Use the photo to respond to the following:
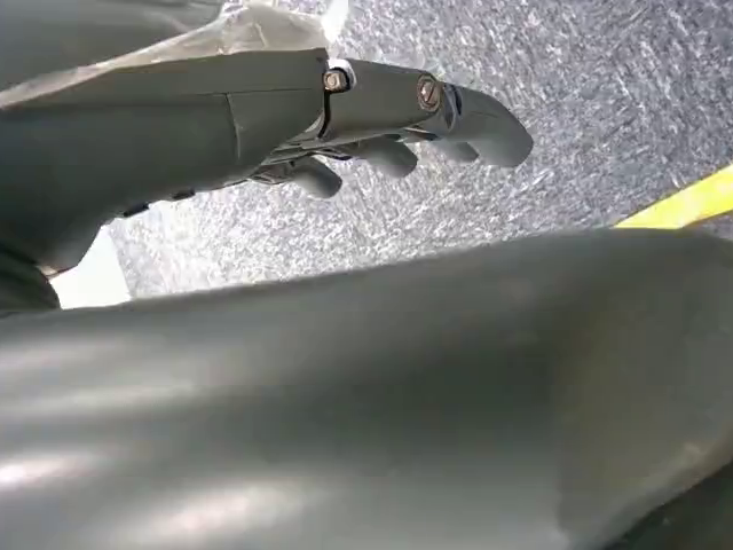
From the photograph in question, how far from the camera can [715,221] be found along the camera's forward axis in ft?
1.64

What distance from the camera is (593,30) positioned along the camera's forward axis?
1.834 ft

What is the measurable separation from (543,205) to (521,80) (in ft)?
0.54

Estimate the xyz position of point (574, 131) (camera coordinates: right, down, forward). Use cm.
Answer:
(25.7, -17.8, 59.3)

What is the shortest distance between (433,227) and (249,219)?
1.692 feet

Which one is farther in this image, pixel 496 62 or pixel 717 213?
pixel 496 62

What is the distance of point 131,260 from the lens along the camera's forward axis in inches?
64.17

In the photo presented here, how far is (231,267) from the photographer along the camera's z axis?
47.76 inches

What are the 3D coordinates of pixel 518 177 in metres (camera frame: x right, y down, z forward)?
(0.206, -0.133, 0.656)

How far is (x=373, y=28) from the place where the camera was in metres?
0.79

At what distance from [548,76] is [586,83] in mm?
52

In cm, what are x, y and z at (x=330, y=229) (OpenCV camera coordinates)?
(-6.8, -8.6, 94.3)

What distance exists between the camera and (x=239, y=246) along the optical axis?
1170mm

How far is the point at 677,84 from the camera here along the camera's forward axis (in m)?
0.51

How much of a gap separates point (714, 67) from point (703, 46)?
2.5 cm

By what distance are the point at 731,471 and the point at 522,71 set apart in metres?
0.60

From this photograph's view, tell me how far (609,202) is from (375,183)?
0.39 metres

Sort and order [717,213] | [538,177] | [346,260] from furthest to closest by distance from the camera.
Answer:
[346,260]
[538,177]
[717,213]

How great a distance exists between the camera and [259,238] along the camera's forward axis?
1110 mm

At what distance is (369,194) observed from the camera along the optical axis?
85.7 cm

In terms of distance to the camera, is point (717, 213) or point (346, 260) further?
point (346, 260)

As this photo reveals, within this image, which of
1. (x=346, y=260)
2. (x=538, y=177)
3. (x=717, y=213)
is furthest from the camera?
(x=346, y=260)
